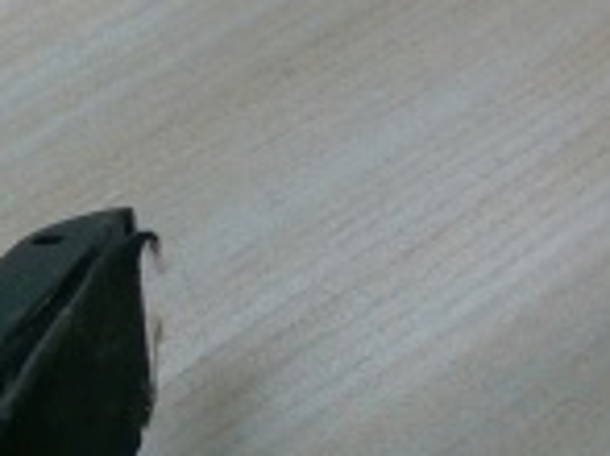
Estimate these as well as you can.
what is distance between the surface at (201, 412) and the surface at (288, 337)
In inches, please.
about 0.6 inches

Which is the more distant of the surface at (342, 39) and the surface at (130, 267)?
the surface at (342, 39)

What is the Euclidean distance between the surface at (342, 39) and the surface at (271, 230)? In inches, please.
about 1.3 inches

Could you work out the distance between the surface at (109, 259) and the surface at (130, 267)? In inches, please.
about 0.2 inches

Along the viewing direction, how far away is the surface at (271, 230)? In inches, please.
about 5.1 inches

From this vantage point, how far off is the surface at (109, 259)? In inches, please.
about 3.5 inches

